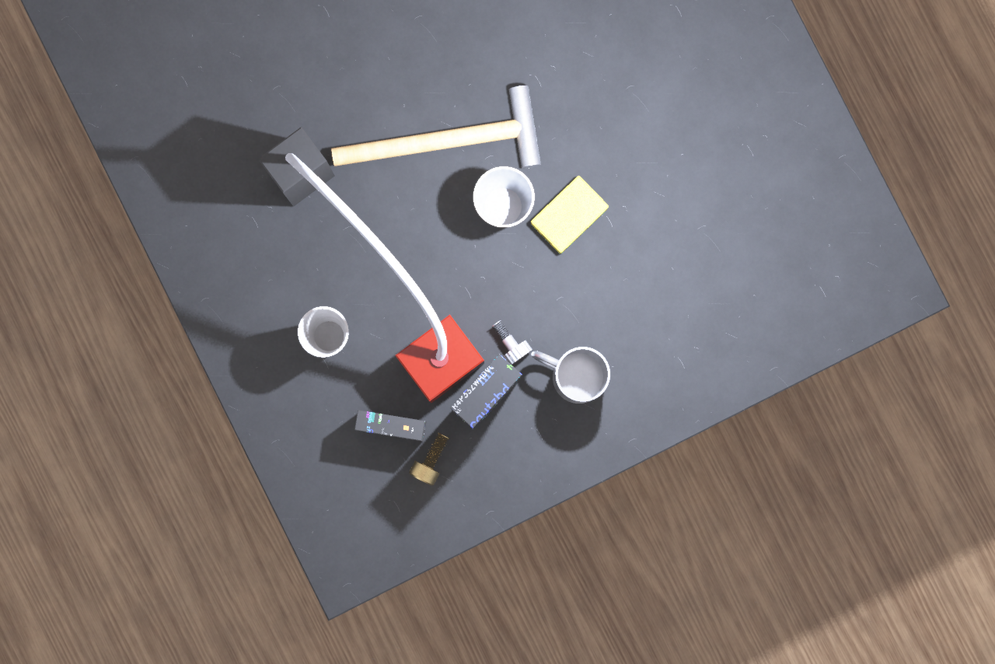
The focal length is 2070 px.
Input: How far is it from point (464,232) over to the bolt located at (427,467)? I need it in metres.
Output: around 0.33 m
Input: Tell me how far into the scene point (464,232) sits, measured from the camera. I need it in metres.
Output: around 2.84 m
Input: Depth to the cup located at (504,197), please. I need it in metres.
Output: around 2.84 m
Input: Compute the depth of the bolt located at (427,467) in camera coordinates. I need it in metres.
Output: around 2.78 m
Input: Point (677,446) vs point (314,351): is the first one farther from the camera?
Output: yes
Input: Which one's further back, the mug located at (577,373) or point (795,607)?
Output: point (795,607)
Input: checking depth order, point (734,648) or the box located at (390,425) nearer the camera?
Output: the box located at (390,425)
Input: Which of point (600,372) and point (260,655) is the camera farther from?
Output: point (260,655)
